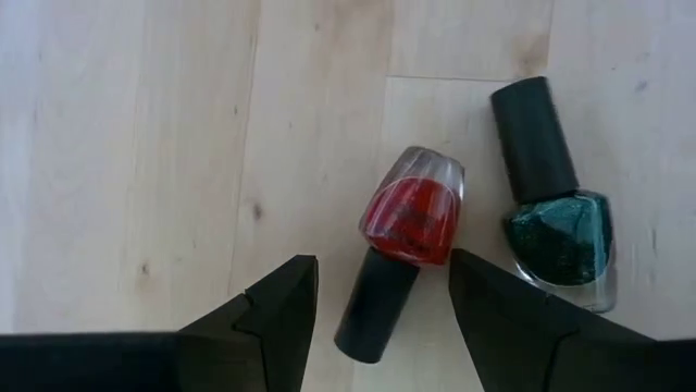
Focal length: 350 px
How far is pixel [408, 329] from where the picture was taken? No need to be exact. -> 11 centimetres or so.
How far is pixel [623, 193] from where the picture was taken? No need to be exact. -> 10 centimetres or so.
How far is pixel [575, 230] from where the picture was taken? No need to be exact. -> 9 centimetres or so.
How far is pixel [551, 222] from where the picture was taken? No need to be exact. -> 9 centimetres or so.
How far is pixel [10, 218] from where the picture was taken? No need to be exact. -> 13 centimetres or so.
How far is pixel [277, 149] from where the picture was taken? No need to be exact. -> 11 centimetres or so.
